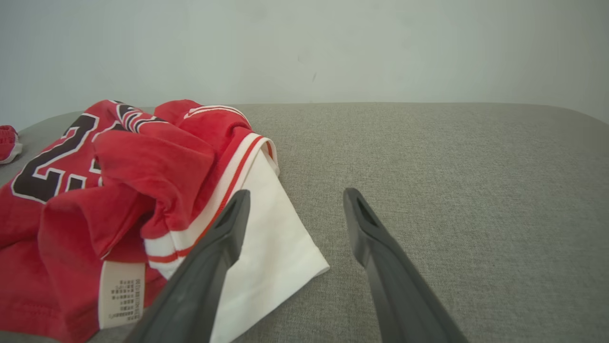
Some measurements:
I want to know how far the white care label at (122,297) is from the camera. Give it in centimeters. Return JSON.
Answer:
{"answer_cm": 12.6}
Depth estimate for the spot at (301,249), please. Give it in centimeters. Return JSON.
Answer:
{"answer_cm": 15.9}
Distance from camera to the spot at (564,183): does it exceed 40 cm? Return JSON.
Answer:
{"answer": false}
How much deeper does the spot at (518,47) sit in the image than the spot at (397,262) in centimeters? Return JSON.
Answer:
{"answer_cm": 32.5}
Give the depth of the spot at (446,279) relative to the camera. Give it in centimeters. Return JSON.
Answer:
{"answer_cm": 14.1}
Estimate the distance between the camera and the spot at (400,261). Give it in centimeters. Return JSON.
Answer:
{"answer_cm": 7.2}
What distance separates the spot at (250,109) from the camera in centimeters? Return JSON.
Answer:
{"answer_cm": 36.2}
